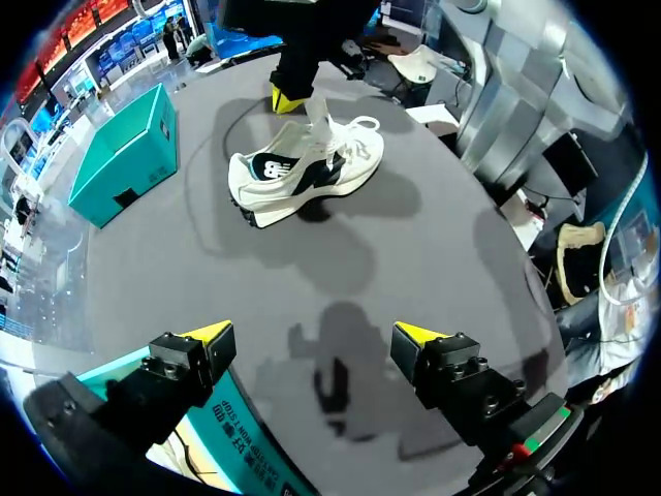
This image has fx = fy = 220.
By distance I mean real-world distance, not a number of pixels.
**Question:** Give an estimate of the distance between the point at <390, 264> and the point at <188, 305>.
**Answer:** 33.6 cm

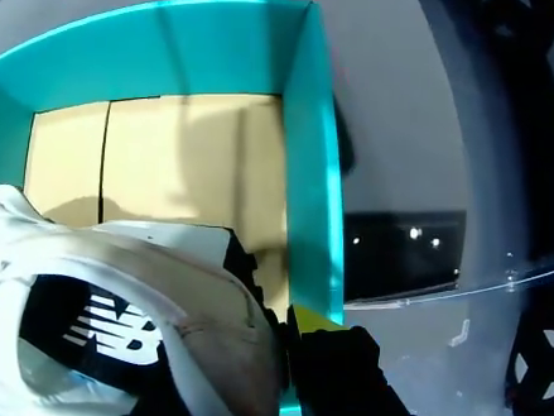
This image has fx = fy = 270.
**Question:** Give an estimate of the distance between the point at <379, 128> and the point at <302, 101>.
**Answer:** 15.6 cm

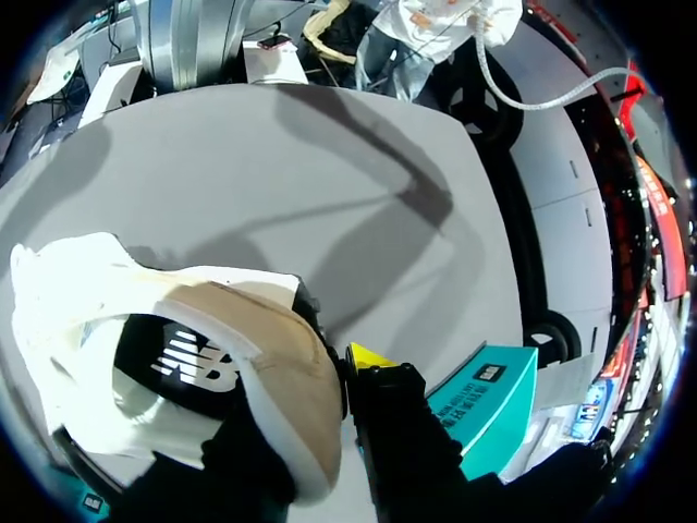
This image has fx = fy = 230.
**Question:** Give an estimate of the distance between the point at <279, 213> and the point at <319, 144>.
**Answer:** 13.7 cm

